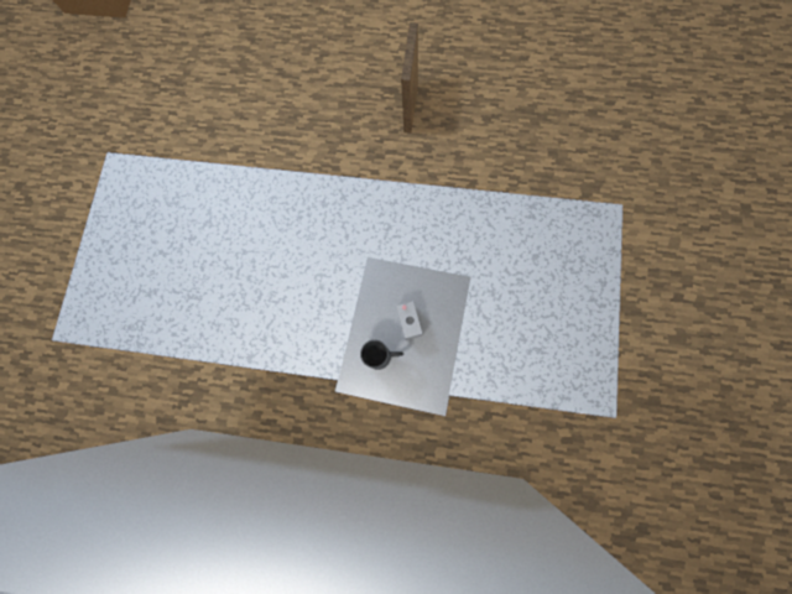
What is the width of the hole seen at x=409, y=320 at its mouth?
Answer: 0.023 metres.
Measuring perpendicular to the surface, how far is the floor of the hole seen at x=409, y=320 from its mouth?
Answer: 0.028 metres.
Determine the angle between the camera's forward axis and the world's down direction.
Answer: 12°.
